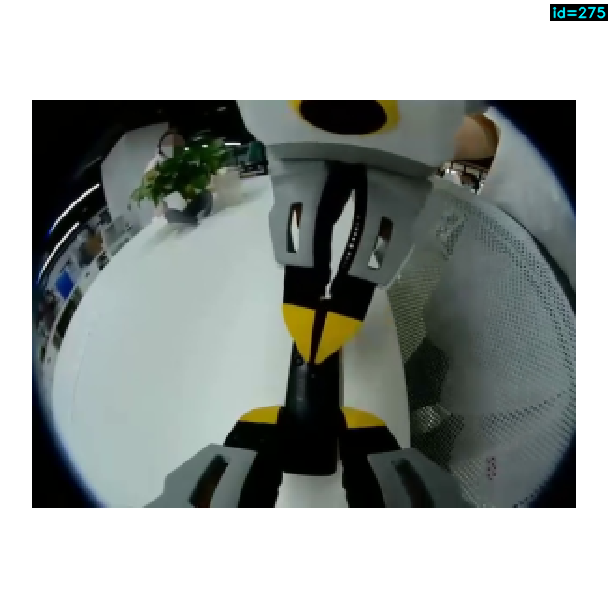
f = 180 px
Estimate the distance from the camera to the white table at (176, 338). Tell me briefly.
Roughly 16.5 centimetres.

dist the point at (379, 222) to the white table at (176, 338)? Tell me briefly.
It's about 22.2 centimetres.

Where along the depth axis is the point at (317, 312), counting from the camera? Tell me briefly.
It's about 11.0 centimetres away.

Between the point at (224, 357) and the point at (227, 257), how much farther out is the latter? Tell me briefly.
I'd say 10.5 centimetres.

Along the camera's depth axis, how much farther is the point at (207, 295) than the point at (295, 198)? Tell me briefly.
12.6 centimetres more distance.

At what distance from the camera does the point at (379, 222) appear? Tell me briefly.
That's 7.6 centimetres.

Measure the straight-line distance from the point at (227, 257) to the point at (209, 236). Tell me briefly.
I'd say 14.1 centimetres.

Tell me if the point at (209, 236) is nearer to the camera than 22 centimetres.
no

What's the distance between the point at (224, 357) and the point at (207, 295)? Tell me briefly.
Just about 9.9 centimetres.

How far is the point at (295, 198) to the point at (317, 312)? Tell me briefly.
Roughly 6.8 centimetres in a straight line.

